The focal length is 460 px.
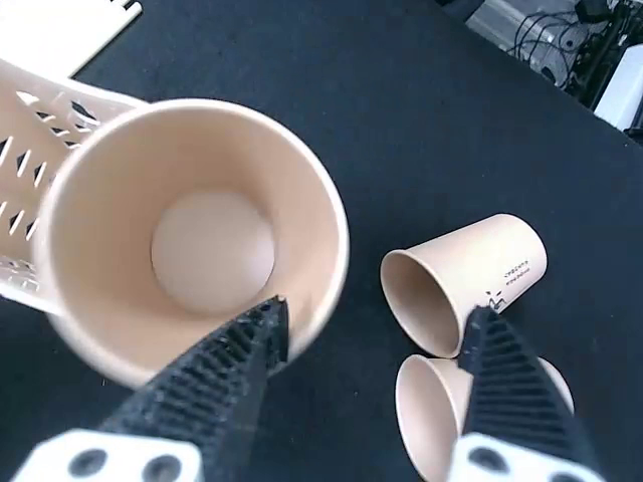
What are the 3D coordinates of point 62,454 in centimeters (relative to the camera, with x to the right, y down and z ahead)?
(-4.1, 3.5, 7.3)

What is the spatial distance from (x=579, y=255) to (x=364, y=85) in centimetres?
20.7

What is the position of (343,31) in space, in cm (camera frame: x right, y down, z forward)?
(2.0, -15.4, 34.6)

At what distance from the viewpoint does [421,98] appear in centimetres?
34.7

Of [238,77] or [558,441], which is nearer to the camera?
[558,441]

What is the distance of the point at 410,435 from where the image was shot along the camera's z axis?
0.999ft

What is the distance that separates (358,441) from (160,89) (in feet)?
0.91

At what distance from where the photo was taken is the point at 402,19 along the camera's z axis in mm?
354

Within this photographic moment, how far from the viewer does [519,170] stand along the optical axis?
0.35 metres

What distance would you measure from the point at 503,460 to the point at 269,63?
0.32 meters

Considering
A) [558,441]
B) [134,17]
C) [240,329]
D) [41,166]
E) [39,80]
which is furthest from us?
[134,17]

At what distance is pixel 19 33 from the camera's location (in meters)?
0.31

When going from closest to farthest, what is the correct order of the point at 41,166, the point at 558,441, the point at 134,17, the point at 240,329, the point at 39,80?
1. the point at 558,441
2. the point at 240,329
3. the point at 39,80
4. the point at 41,166
5. the point at 134,17

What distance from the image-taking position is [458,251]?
25.8cm

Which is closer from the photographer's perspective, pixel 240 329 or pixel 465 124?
pixel 240 329

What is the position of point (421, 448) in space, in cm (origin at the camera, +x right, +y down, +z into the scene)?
(6.9, 13.9, 29.9)

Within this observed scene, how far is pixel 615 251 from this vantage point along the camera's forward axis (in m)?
0.35

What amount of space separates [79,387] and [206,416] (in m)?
0.25

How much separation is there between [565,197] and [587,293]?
0.07 meters

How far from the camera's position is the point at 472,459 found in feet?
0.25

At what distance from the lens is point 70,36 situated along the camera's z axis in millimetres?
318

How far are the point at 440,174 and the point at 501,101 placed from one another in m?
0.08

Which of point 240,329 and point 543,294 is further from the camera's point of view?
point 543,294
